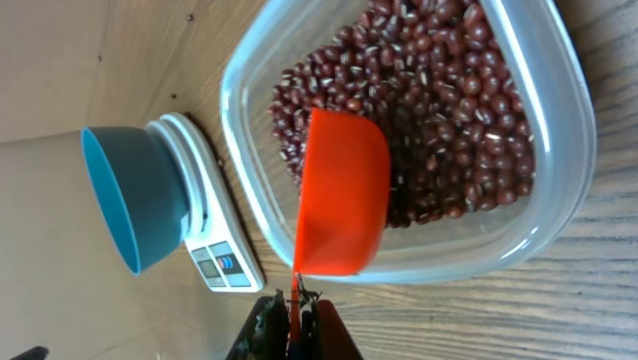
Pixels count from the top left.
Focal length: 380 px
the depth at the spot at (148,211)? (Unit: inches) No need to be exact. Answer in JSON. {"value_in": 14}
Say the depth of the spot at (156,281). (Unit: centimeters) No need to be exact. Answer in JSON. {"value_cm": 85}
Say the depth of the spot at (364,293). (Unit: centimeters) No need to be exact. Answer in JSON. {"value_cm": 28}
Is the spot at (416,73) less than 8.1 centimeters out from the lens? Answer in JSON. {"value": false}
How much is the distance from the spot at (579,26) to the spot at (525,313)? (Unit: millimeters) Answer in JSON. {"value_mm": 128}
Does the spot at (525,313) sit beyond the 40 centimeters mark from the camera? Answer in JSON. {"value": false}
